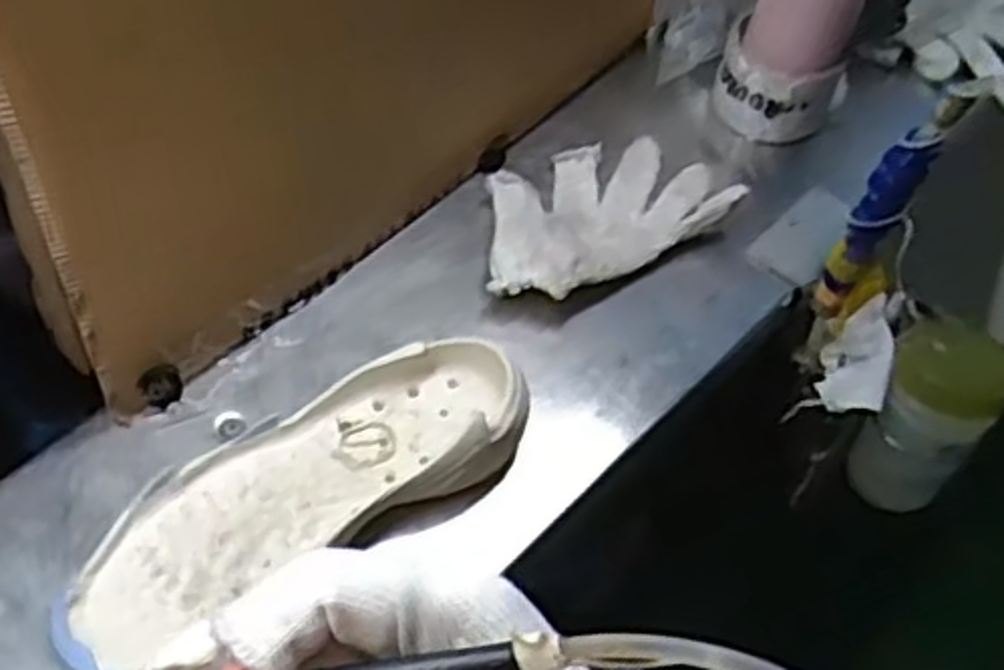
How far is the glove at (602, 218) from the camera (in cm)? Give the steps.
Edges: (488, 261), (747, 186)
Actual size ≈ 17.7 cm
Size in the image = sqrt((747 - 488)^2 + (261 - 186)^2) = 270 px
Focal length ≈ 1170 px
Depth = focal length * actual size / size in the image = 1170 * 17.7 / 270 = 76.7 cm
